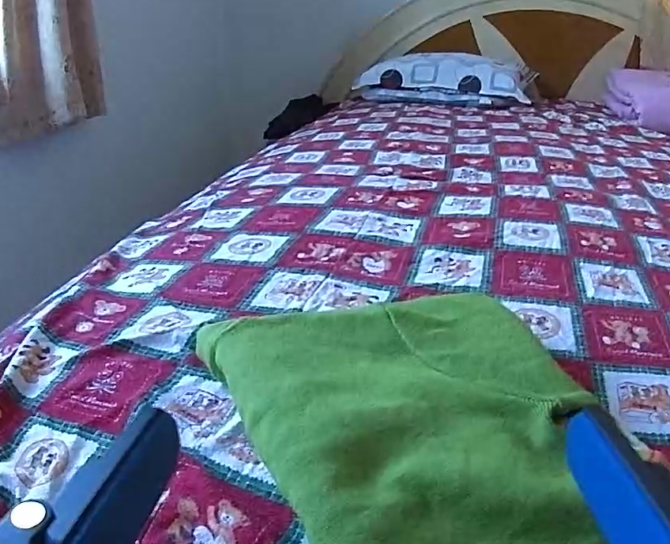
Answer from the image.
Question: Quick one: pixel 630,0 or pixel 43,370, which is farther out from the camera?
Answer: pixel 630,0

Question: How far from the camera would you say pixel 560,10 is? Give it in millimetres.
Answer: roughly 1514 mm

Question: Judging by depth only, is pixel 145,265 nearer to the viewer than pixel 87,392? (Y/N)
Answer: N

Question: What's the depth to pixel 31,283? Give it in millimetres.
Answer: roughly 1230 mm

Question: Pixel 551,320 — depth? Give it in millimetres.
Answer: roughly 425 mm

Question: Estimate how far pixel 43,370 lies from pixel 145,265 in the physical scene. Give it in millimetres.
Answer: roughly 221 mm

